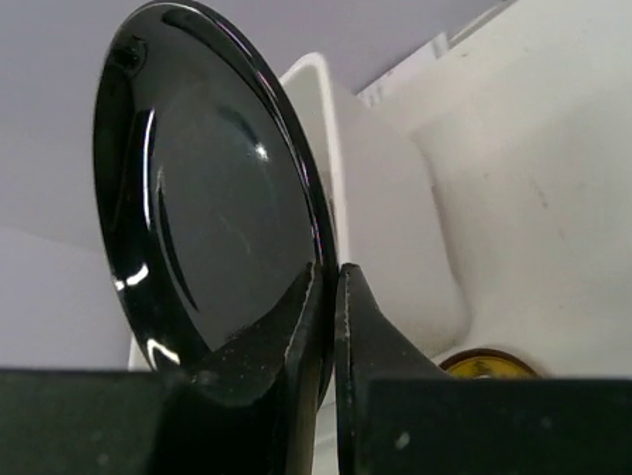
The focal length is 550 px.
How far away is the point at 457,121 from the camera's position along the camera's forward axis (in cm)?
56.0

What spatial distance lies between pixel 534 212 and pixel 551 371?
5.18 inches

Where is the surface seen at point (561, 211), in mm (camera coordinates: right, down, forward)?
(200, -21, 433)

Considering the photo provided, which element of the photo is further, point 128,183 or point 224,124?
point 128,183

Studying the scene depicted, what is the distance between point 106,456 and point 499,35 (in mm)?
596

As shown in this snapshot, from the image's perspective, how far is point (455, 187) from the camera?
53.5 cm

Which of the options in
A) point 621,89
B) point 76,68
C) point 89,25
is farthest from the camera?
point 76,68

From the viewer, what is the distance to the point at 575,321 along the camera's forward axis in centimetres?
39.8

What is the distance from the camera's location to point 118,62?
207mm

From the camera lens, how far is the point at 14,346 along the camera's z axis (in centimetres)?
95.9

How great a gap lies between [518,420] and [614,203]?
0.424m

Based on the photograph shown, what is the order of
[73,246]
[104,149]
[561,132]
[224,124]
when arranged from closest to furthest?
[224,124] < [104,149] < [561,132] < [73,246]

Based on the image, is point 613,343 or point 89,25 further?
point 89,25

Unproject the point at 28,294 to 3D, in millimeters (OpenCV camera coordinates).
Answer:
(-501, 99, 1001)

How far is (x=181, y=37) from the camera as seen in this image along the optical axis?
0.175 m

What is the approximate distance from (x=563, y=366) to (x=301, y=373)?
0.376 meters

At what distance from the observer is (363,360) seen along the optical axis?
3.27 inches

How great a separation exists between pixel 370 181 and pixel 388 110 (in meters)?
0.260

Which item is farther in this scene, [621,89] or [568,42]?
[568,42]

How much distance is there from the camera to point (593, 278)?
0.395m

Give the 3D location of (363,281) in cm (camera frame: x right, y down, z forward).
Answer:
(1.1, 1.0, 12.7)

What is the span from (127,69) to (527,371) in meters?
0.345

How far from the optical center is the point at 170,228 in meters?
0.226
